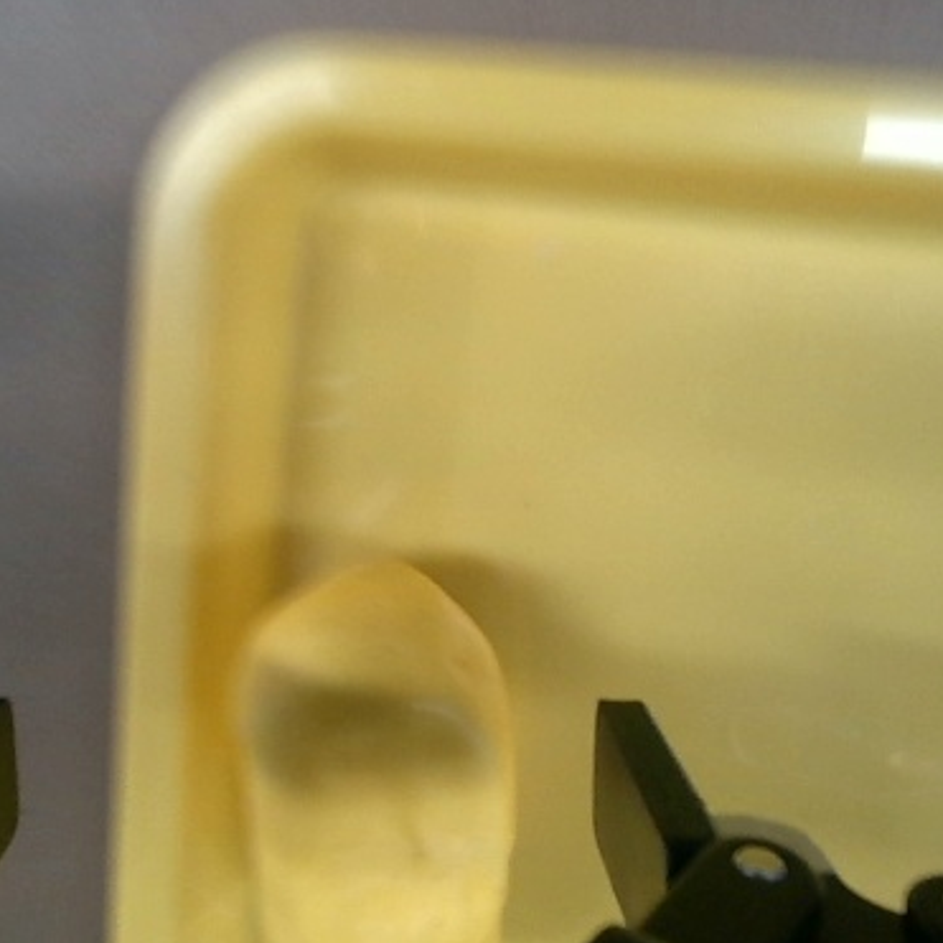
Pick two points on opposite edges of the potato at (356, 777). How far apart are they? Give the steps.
True size ≈ 5.8 cm
Edges: (242, 777), (514, 777)
Size in pixels = 514 - 242 = 272 px
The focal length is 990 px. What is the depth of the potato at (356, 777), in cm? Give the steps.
Depth = focal length × true size / size in pixels = 990 × 5.8 / 272 = 21.1 cm
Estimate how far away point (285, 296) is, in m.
0.228
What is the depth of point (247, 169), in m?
0.210
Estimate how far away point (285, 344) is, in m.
0.230
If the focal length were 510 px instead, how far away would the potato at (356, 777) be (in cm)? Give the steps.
Depth = focal length × true size / size in pixels = 510 × 5.8 / 272 = 10.9 cm
